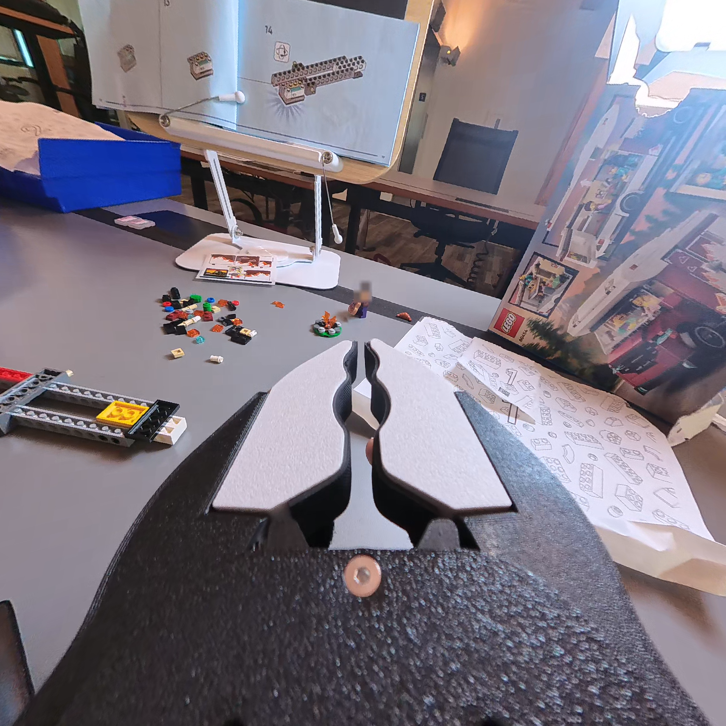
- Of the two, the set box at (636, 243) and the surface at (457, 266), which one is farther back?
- the surface at (457, 266)
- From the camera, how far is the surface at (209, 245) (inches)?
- 19.0 inches
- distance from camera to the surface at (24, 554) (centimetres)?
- 14.8 centimetres
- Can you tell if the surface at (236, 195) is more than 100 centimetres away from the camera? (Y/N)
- Y
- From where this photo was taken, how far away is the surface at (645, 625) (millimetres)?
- 170 millimetres
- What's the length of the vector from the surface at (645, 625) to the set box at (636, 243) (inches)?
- 12.1 inches
